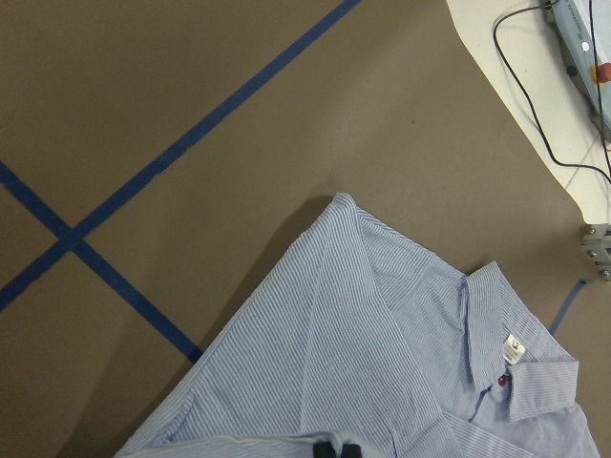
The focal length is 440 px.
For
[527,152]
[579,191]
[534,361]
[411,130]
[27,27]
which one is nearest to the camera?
[27,27]

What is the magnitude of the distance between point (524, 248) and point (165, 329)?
37.7 cm

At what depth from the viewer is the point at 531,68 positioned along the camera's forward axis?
0.672m

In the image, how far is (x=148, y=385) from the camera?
301 mm

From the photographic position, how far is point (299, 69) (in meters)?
0.374

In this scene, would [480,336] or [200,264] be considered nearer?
[200,264]

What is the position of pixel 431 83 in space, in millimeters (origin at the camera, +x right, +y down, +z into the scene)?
(124, -147, 439)

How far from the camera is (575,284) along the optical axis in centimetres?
51.0

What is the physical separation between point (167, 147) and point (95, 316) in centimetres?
12.6

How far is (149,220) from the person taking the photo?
0.311 metres

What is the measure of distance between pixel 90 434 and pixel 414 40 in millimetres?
428

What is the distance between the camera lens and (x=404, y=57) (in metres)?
0.426

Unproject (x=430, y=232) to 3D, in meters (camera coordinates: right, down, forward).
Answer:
(0.118, 0.001, 0.423)

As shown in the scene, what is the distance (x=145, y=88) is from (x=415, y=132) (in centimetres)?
24.5

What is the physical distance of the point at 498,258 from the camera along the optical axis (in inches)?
18.14

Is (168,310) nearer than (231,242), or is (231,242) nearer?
(168,310)

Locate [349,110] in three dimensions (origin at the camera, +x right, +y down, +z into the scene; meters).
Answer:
(0.039, -0.108, 0.394)

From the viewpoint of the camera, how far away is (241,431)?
1.057 feet

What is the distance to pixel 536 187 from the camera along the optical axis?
0.494m

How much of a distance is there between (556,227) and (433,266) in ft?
0.616

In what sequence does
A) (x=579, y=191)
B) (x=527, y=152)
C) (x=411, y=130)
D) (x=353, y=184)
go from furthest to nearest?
1. (x=579, y=191)
2. (x=527, y=152)
3. (x=411, y=130)
4. (x=353, y=184)

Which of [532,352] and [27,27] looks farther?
[532,352]

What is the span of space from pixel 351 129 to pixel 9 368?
30.7cm
